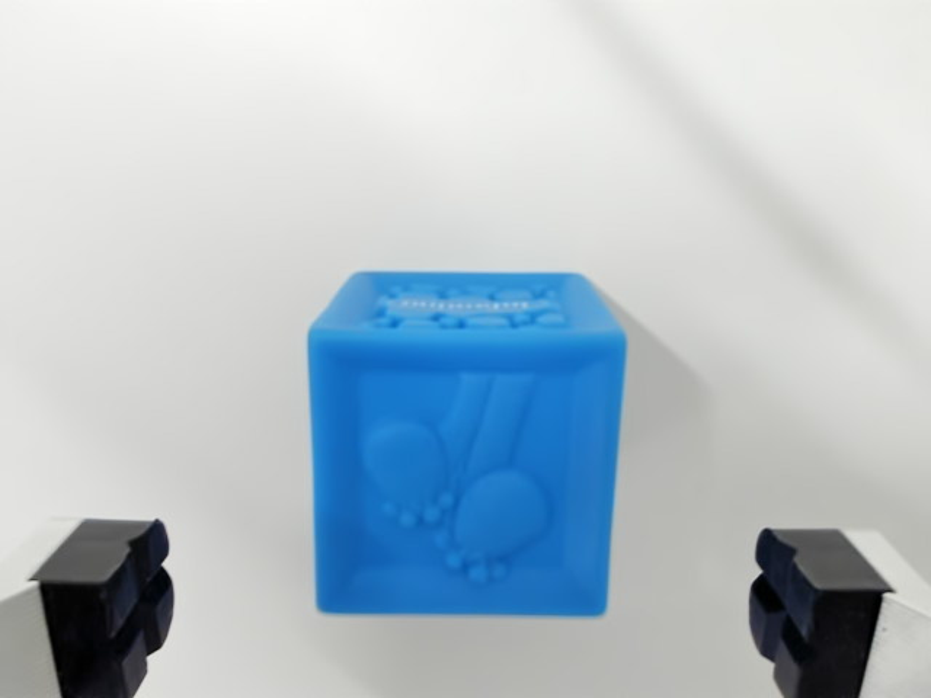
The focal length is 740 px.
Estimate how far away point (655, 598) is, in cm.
19.2
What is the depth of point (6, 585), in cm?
8.6
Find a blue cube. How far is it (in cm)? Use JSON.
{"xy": [467, 388], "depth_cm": 12.3}
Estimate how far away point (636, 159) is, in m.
0.162
